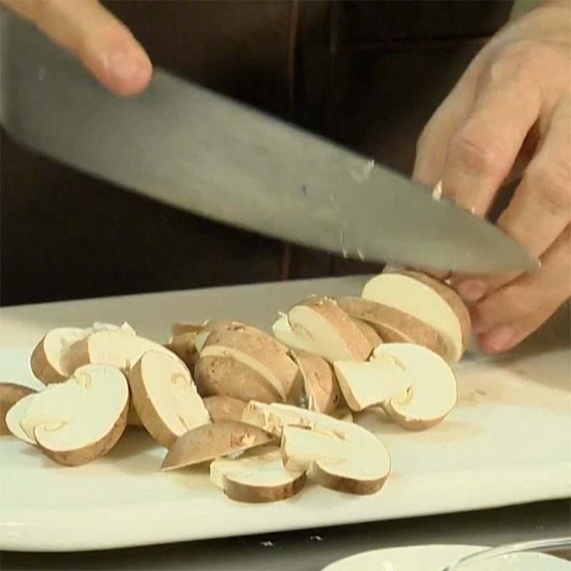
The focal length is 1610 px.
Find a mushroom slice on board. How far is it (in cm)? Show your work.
Pixel: (113, 350)
Edge pixels: (69, 351), (170, 351)
Apparent size = 170 - 69 = 101 px
Physical size ≈ 3.9 cm
Distance from the camera = focal length × physical size / apparent size = 1610 × 3.9 / 101 = 62.2 cm
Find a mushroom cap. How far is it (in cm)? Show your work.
Pixel: (213, 443)
Edge pixels: (165, 456), (265, 432)
Apparent size = √((265 - 165)² + (456 - 432)²) = 103 px
Physical size ≈ 3.7 cm
Distance from the camera = focal length × physical size / apparent size = 1610 × 3.7 / 103 = 57.8 cm
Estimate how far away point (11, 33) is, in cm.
73.9
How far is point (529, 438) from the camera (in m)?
0.627
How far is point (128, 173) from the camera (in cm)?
70.3
